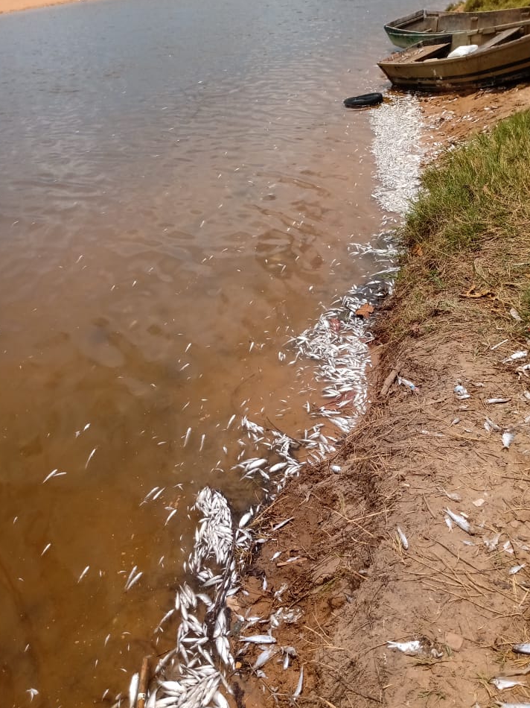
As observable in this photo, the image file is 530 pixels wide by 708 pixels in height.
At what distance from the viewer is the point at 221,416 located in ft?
19.3

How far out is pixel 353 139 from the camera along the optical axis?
532 inches

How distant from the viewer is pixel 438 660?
2812 mm

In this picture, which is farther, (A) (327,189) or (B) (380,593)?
(A) (327,189)

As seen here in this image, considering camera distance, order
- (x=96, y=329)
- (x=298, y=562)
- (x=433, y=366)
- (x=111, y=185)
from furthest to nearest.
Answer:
(x=111, y=185) → (x=96, y=329) → (x=433, y=366) → (x=298, y=562)

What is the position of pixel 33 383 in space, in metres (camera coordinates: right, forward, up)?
(-3.33, 6.58, -0.42)

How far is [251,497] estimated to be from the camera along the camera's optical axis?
4873mm

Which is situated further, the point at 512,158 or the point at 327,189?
the point at 327,189

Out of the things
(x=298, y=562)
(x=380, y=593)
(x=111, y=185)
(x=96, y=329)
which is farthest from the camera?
(x=111, y=185)

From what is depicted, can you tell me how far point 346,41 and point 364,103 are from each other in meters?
10.7

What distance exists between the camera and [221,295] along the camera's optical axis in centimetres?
798

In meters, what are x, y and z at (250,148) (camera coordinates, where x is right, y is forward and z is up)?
(-0.42, 13.40, 5.97)

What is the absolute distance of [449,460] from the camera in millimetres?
4007

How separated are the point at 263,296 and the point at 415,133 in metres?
8.93

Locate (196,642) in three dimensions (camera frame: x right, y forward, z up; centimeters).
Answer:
(-57, 379, -241)

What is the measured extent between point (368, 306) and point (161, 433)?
3.74m

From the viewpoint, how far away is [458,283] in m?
6.22

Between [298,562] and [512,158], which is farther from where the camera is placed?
[512,158]

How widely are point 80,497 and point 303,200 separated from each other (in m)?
8.08

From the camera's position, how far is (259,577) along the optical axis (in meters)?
4.08

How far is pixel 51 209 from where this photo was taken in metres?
11.2

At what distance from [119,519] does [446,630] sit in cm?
336

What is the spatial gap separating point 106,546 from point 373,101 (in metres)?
16.0
